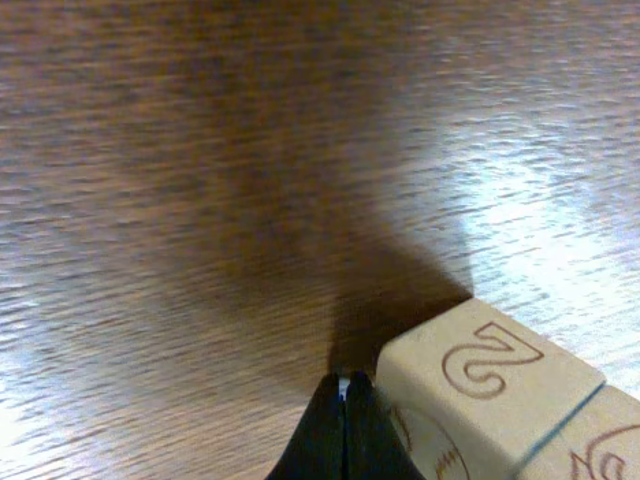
**Question:** Checking: how far is the surface at x=274, y=144 from the surface at x=264, y=367?
Options: 2.6 centimetres | 1.5 centimetres | 4.6 centimetres
**Answer:** 4.6 centimetres

**Question:** The surface at x=274, y=144 closer than the surface at x=375, y=307?
Options: No | Yes
**Answer:** Yes

**Question:** Between the surface at x=264, y=367 and the surface at x=317, y=52, which is further from where the shot was taken?
Options: the surface at x=317, y=52 | the surface at x=264, y=367
**Answer:** the surface at x=264, y=367

**Question:** what is distance of the surface at x=609, y=172 to the camera
Options: 30.5 centimetres | 17.0 centimetres | 9.4 centimetres | 54.9 centimetres
**Answer:** 9.4 centimetres

**Question:** If I drew a straight line from the surface at x=317, y=52 to the surface at x=590, y=96, how long would it be?
Options: 5.6 centimetres | 12.4 centimetres
**Answer:** 5.6 centimetres

**Question:** Tell me the distance from the viewpoint to the surface at x=590, y=96.
Options: 8.4 centimetres | 30.5 centimetres | 16.0 centimetres | 58.2 centimetres
**Answer:** 8.4 centimetres

